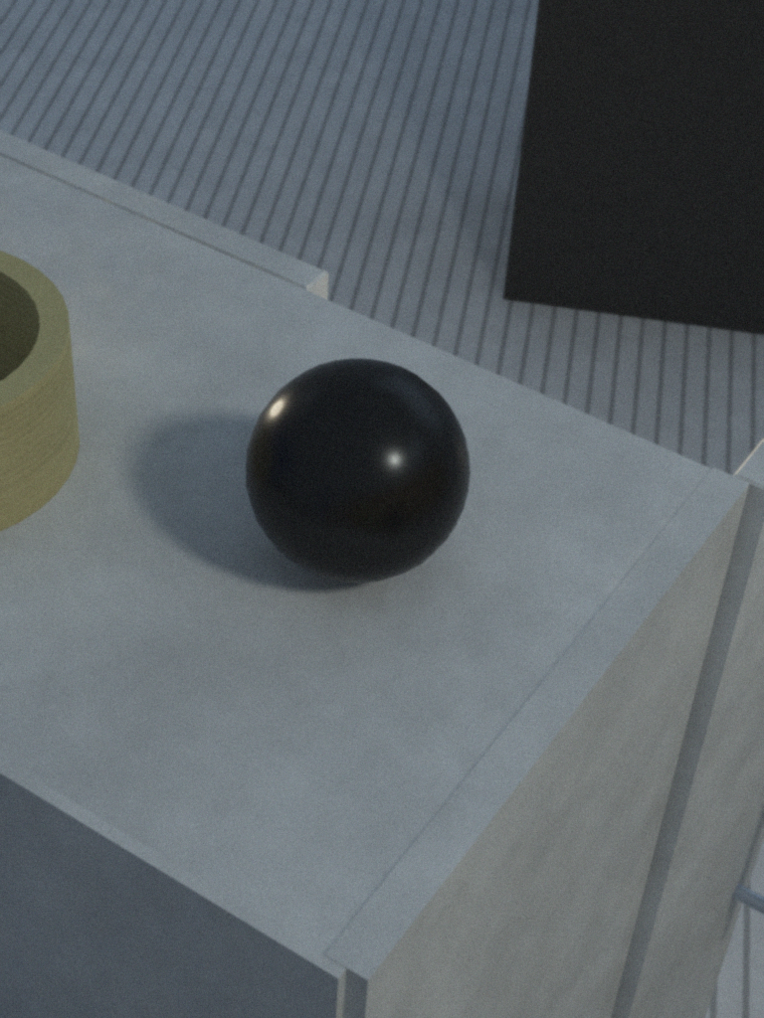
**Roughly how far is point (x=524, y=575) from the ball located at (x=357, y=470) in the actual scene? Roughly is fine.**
3 inches

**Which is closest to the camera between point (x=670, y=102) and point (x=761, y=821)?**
Point (x=761, y=821)

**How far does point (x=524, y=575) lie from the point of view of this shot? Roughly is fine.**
22 inches

